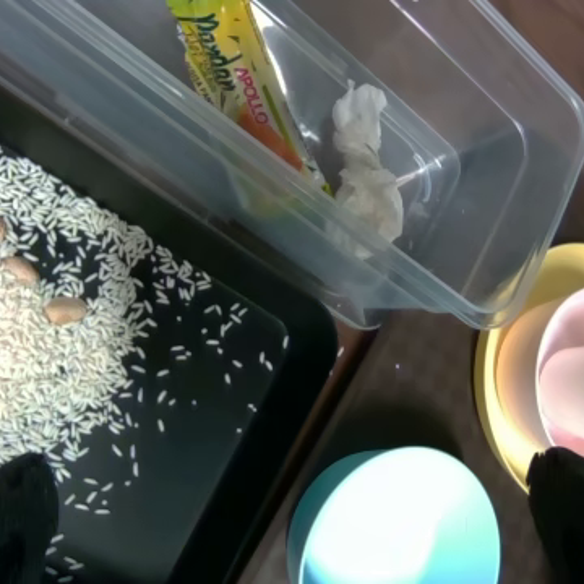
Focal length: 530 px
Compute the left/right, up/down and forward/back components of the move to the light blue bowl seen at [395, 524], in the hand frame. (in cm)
Right: 6.1 cm, down: 18.3 cm, forward: 14.5 cm
